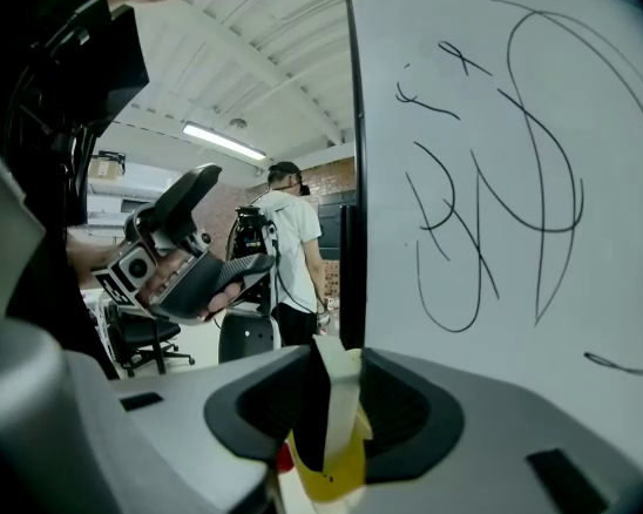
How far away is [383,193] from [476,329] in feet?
0.432

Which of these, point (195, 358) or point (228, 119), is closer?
point (195, 358)

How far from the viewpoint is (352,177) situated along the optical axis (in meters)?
2.383

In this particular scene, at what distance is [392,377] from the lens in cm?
6.5

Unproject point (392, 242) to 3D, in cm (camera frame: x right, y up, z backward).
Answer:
(6.1, 1.3, -14.4)

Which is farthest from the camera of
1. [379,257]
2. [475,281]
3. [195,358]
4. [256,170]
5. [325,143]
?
[256,170]

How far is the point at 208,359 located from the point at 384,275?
94.25 inches

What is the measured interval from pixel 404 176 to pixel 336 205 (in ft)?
5.561

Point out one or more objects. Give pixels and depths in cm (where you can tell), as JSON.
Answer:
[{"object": "yellow box", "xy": [334, 473]}, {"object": "eraser", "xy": [334, 411], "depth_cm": 8.4}]

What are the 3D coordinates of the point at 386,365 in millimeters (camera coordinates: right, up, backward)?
(31, -54, -75)

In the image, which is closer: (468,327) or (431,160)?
(468,327)

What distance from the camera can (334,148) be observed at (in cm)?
252.3

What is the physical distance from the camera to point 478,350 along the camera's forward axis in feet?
0.238

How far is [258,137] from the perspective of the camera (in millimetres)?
2485

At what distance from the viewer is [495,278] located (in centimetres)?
6.7

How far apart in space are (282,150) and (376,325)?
138.30 inches

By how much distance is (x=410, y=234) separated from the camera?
0.411ft

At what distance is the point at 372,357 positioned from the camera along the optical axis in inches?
3.41
